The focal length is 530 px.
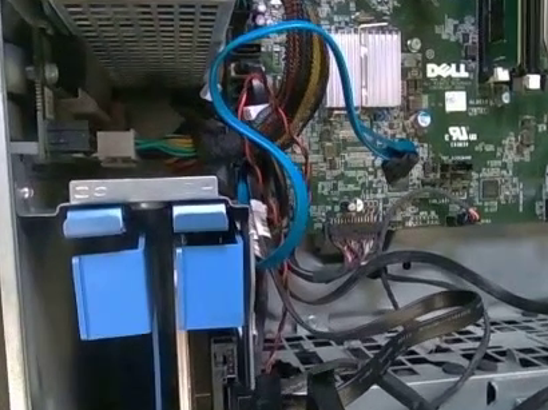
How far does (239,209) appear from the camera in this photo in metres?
0.164

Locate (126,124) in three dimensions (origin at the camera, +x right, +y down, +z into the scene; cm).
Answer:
(-7.7, -4.2, 27.6)

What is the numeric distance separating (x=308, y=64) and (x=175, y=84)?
0.071 m

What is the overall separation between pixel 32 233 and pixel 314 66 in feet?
0.459

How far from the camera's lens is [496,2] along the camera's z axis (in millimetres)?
311

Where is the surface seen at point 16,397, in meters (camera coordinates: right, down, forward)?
(-0.072, 0.054, 0.142)

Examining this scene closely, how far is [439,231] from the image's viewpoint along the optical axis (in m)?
0.334

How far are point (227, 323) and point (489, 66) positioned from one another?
0.236 meters

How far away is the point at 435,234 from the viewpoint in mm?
334

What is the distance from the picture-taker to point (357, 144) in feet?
1.019

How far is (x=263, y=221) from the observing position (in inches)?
9.70

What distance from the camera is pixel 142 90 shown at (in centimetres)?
27.3

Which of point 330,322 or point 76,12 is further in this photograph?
point 330,322

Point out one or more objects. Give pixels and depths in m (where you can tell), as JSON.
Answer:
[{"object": "perforated cage", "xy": [423, 354], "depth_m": 0.270}, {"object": "blue cable", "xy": [290, 175]}, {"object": "flat black disk wire", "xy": [409, 314]}]

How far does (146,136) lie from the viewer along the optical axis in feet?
0.931

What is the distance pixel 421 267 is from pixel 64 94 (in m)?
0.241

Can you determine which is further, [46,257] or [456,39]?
[456,39]

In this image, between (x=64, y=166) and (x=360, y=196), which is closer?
(x=64, y=166)
